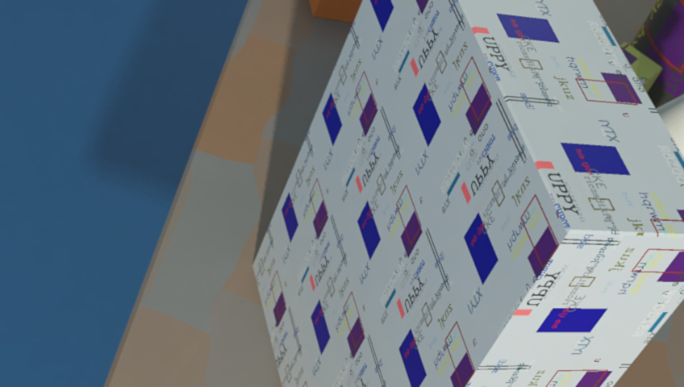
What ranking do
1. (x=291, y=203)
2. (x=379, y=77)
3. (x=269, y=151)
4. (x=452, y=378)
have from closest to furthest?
(x=452, y=378), (x=379, y=77), (x=291, y=203), (x=269, y=151)

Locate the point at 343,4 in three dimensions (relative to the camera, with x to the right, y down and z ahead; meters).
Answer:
(0.001, -0.114, 0.728)

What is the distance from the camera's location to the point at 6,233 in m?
1.40

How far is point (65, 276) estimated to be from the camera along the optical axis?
1.38 meters

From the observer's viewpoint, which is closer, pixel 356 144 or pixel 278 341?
pixel 356 144

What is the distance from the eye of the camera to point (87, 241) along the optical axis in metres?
1.43

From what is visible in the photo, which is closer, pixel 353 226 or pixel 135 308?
pixel 353 226

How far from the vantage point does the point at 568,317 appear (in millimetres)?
365

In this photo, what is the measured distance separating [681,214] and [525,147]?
0.163ft

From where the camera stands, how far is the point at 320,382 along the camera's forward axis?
0.49 meters

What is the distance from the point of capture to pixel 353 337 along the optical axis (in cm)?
46.3

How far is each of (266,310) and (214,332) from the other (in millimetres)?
27

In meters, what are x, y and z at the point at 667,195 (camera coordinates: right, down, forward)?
(0.096, 0.001, 0.358)

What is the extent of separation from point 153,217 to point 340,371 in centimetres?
104.0

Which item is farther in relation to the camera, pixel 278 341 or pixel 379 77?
pixel 278 341

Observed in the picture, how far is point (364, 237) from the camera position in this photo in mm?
458

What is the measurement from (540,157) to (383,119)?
0.11 meters

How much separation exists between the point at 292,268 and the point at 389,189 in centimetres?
10.1

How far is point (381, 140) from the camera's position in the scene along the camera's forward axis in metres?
0.45

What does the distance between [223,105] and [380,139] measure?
0.716 feet

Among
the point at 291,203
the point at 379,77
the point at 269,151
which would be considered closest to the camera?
the point at 379,77

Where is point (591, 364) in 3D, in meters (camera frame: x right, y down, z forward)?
(0.080, 0.055, 0.390)

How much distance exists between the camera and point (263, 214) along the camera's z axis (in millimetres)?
603
